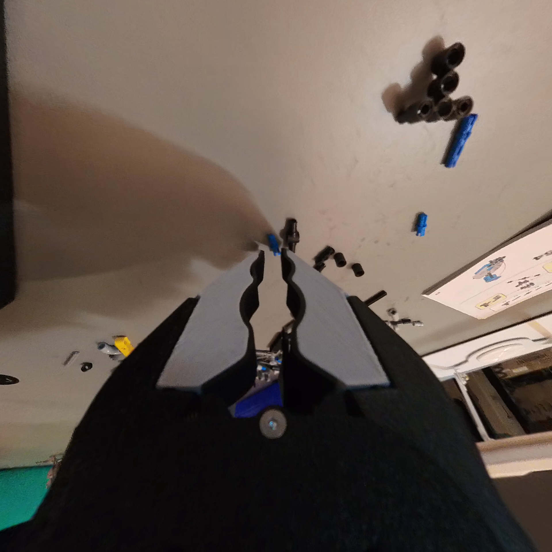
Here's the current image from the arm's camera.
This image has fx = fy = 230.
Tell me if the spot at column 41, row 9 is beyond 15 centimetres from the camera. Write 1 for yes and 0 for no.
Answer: 0
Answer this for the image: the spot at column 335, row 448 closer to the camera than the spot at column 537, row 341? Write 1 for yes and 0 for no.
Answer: 1
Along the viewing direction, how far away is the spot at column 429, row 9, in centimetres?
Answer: 8.2
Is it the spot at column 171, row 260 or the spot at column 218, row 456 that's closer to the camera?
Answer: spot at column 218, row 456
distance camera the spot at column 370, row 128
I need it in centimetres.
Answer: 10.9
